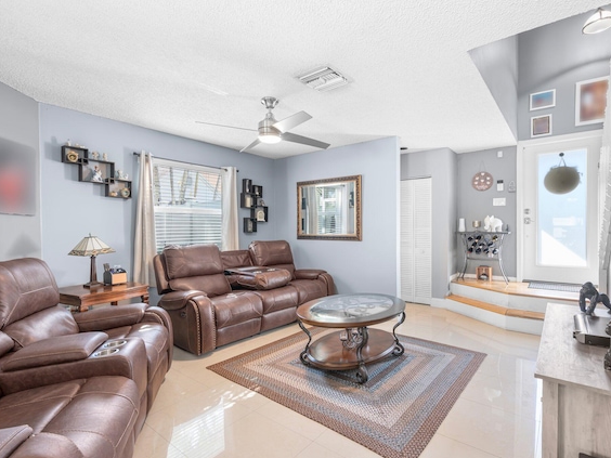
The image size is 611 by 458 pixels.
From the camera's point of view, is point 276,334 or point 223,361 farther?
point 276,334

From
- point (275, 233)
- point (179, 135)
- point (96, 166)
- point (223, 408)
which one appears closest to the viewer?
point (223, 408)

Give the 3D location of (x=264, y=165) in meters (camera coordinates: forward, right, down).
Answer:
(5.71, -0.72, -1.17)

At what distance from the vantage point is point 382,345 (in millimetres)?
2879

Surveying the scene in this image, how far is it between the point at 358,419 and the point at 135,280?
3051 mm

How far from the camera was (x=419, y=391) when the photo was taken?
7.70 feet

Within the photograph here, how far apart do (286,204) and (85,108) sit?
3.11 metres

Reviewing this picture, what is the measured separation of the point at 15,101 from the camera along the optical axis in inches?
118

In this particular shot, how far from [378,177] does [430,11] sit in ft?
9.21

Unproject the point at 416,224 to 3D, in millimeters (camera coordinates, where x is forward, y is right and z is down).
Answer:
(5115, 1872, -75)

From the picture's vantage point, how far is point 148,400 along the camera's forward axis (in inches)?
83.2

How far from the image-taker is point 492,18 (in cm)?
179

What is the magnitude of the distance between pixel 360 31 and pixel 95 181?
3227 mm

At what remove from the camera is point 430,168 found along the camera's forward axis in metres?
4.96

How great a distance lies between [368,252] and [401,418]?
2752 mm

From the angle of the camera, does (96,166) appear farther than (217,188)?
No

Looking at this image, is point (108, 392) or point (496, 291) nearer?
point (108, 392)

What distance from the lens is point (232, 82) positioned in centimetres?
271

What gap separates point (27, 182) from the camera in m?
3.10

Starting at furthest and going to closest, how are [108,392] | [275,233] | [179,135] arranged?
[275,233]
[179,135]
[108,392]

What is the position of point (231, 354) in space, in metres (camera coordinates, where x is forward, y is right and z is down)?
(3.24, -0.76, 1.29)

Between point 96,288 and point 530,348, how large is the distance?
4.42 m

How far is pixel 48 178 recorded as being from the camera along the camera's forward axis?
3.33 m
